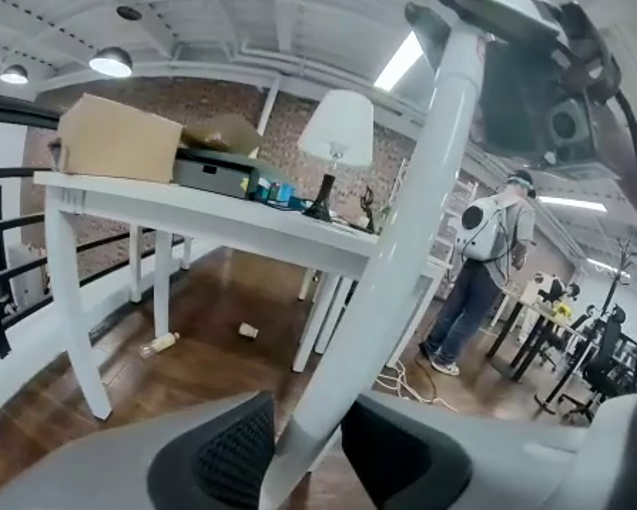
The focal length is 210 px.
Comparing the spot at pixel (x=205, y=97) and the spot at pixel (x=433, y=284), the smaller distance from the camera belongs to the spot at pixel (x=433, y=284).
The spot at pixel (x=472, y=389) is at a depth of 1.273 meters.
Judging by eye, the spot at pixel (x=493, y=314) is 3.605 meters from the camera.
